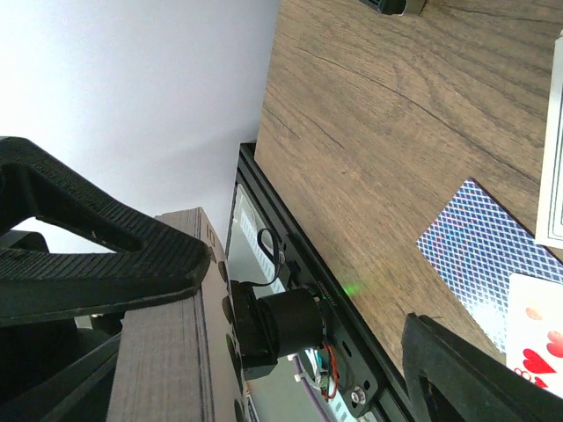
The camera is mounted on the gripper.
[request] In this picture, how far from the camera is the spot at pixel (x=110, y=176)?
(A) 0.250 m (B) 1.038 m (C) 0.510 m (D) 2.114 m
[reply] (C) 0.510 m
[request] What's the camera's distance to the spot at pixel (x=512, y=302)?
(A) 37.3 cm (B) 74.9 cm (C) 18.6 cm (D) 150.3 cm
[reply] (C) 18.6 cm
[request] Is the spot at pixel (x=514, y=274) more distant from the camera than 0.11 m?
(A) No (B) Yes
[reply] (B) Yes
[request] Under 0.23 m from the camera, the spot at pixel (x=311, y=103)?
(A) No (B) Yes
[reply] (A) No
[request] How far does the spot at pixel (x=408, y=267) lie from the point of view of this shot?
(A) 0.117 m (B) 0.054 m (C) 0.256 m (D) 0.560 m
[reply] (C) 0.256 m
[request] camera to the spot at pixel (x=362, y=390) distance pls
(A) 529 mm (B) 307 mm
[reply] (B) 307 mm
